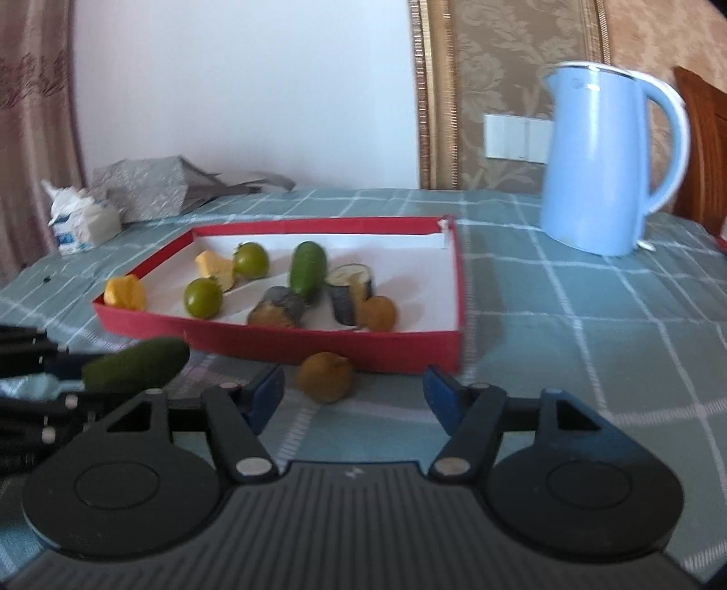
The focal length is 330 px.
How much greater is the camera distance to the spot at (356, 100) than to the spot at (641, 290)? Compared with the spot at (641, 290), the spot at (356, 100) is farther from the lens by 0.435 metres.
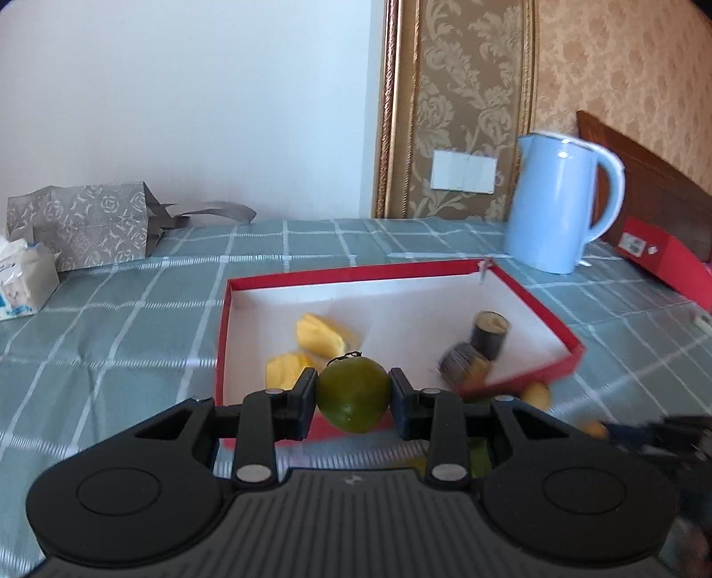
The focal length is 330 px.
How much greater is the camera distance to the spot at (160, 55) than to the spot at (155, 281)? Compared with the spot at (155, 281), the spot at (160, 55) is farther from the lens by 0.116 metres.
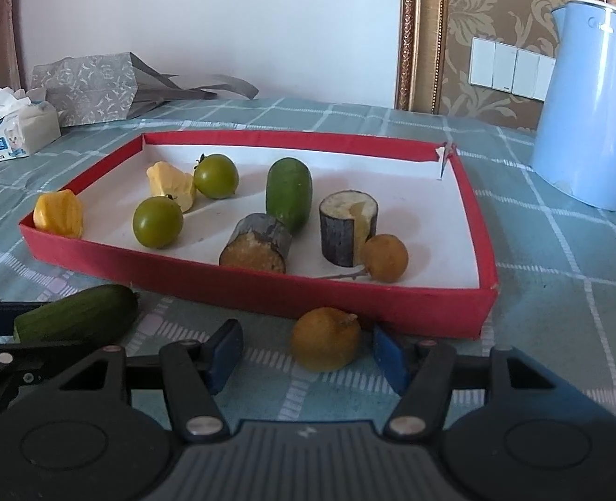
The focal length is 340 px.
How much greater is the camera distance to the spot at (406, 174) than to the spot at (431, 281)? Compared with the spot at (431, 281), the spot at (406, 174) is farther from the lens by 0.106 metres.
